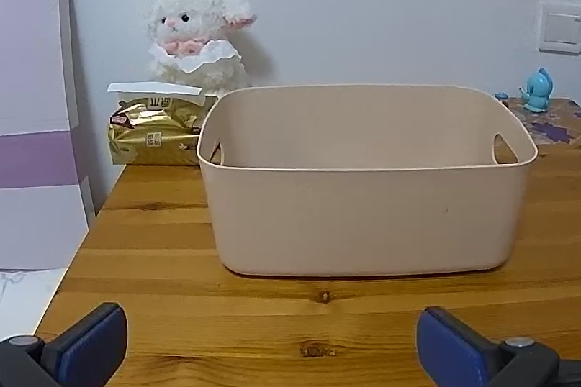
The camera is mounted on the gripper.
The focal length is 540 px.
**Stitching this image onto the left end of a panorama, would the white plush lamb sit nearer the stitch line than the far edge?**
no

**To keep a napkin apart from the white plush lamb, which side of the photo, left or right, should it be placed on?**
right

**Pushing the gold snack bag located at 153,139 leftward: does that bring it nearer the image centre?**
no

